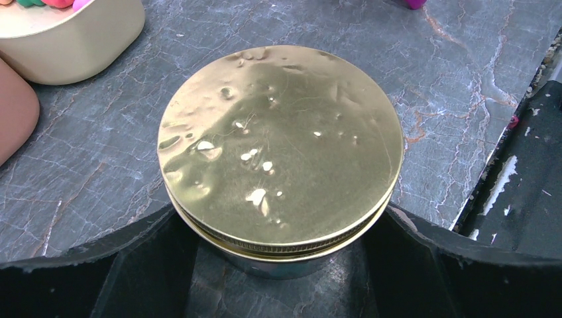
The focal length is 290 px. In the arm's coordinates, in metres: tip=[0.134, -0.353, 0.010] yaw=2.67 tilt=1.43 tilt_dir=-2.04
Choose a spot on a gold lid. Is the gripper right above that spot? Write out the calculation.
Gold lid: at (281, 146)
Where the gripper would land: (281, 195)
Error right in the image ≈ 0.001 m
Error up in the image ≈ -0.011 m (measured parallel to the ground, though from here the point appears above the landing spot)
Image right, in the arm's axes = (cos(yaw), sin(yaw)) = (cos(2.67), sin(2.67)) = (-0.891, 0.454)
Image up, in the arm's axes = (-sin(yaw), cos(yaw)) = (-0.454, -0.891)
Move = error right * image right + error up * image up = 0.001 * (-0.891, 0.454) + (-0.011) * (-0.454, -0.891) = (0.004, 0.010) m
New position = tip + move = (0.134, -0.353) + (0.004, 0.010) = (0.138, -0.343) m
Length of the move = sqrt(0.004^2 + 0.010^2) = 0.011 m
Lined up (within 0.02 m)? 0.011 < 0.02, so yes
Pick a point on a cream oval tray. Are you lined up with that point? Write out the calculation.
Cream oval tray: at (61, 44)
Where the gripper would land: (281, 195)
Error right in the image ≈ -0.127 m
Error up in the image ≈ 0.082 m
Image right, in the arm's axes = (cos(yaw), sin(yaw)) = (cos(2.67), sin(2.67)) = (-0.891, 0.454)
Image up, in the arm's axes = (-sin(yaw), cos(yaw)) = (-0.454, -0.891)
Move = error right * image right + error up * image up = -0.127 * (-0.891, 0.454) + 0.082 * (-0.454, -0.891) = (0.076, -0.131) m
New position = tip + move = (0.134, -0.353) + (0.076, -0.131) = (0.210, -0.484) m
Length of the move = sqrt(0.076^2 + (-0.131)^2) = 0.151 m
Lined up (within 0.02 m)? 0.151 >= 0.02, so no
